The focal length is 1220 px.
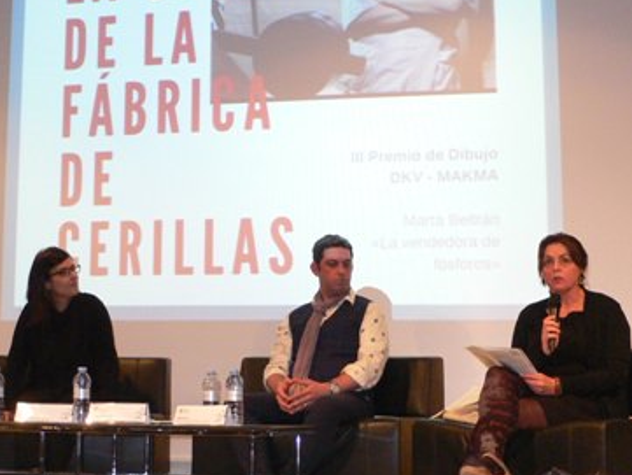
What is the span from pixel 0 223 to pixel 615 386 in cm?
307

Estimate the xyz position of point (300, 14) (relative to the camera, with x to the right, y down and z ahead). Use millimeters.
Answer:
(-70, -975, 5336)

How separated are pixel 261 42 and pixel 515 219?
136 centimetres

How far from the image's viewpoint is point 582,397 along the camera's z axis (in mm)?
3823

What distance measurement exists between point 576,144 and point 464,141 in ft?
1.53

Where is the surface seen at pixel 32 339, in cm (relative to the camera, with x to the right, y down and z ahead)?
(-101, 36, 428)

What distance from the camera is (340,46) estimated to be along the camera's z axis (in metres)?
5.27

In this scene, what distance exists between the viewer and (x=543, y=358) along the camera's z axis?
157 inches

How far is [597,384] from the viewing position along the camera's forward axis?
3804mm

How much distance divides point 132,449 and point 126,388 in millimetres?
362

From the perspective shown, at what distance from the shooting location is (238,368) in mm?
5263

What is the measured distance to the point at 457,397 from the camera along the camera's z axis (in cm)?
517

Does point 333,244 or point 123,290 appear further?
point 123,290

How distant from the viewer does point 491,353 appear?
368 cm

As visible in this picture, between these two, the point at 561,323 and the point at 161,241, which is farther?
the point at 161,241

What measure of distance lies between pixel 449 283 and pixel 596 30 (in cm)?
123

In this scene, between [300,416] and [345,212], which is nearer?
[300,416]

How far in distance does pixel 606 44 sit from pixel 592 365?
1796mm

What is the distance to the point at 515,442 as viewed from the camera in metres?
3.80

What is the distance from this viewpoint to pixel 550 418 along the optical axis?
3757 millimetres

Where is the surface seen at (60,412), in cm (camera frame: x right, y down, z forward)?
(-74, 51, 349)
